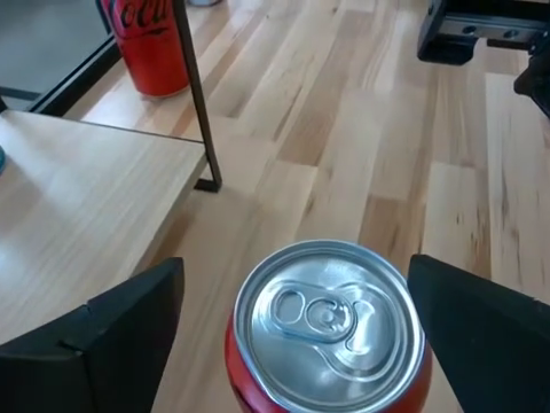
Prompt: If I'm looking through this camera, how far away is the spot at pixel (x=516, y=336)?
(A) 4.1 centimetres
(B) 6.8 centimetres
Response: B

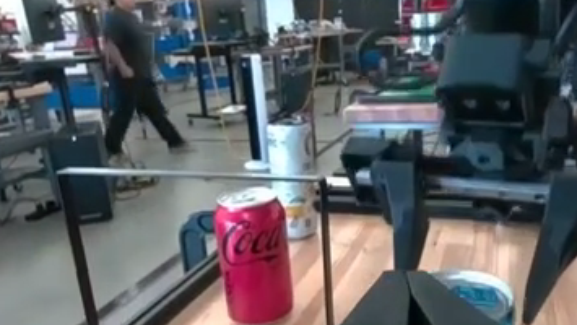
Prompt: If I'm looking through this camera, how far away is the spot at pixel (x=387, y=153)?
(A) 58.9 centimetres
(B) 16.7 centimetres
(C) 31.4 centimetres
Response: C

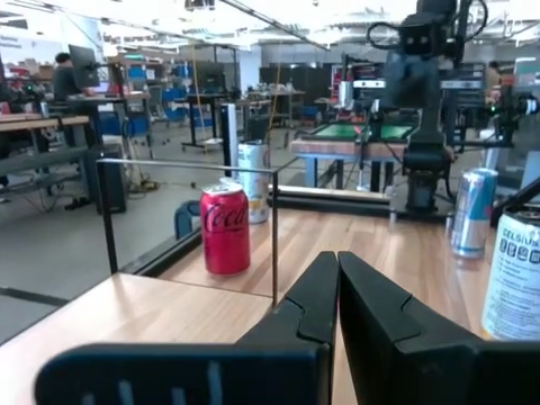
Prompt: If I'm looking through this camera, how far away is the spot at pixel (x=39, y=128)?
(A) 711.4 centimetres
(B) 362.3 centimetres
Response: B

